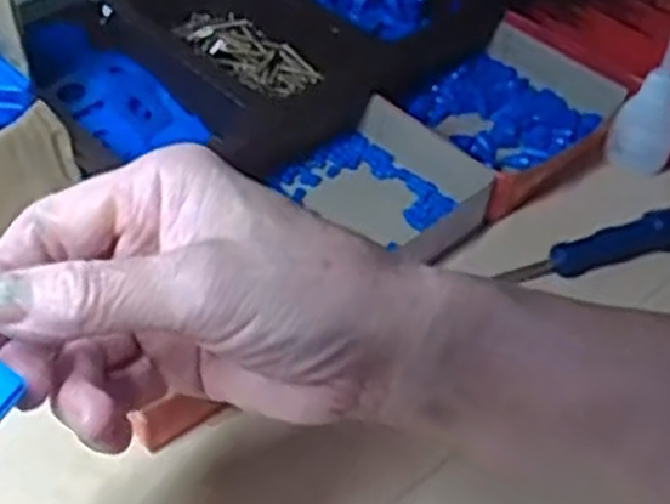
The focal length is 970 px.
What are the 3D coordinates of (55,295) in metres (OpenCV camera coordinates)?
(-0.078, 0.012, 0.267)

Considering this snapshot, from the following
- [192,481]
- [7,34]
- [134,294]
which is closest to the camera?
[134,294]

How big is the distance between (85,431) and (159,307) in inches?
1.75

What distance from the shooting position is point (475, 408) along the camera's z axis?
1.033ft

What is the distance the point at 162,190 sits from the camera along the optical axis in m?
0.30

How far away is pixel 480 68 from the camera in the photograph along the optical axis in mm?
644

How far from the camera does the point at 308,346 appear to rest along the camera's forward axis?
276mm

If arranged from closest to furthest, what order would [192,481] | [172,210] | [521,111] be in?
[172,210]
[192,481]
[521,111]

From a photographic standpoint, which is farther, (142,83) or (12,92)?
(142,83)

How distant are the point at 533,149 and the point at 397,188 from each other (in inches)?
3.50

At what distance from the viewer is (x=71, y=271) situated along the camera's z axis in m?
0.27

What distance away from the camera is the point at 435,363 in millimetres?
301

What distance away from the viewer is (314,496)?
15.82 inches

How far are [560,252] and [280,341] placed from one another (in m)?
0.29

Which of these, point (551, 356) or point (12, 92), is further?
point (12, 92)

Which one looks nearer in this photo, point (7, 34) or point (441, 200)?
point (7, 34)

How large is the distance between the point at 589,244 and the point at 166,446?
251mm

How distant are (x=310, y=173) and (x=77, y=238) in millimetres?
286

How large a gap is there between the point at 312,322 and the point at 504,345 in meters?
0.07

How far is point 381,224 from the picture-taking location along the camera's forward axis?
1.819 ft

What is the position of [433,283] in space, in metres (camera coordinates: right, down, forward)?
(0.030, 0.010, 0.296)

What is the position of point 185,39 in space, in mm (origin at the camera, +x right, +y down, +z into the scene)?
(-100, -142, 649)

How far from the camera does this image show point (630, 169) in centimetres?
59.3
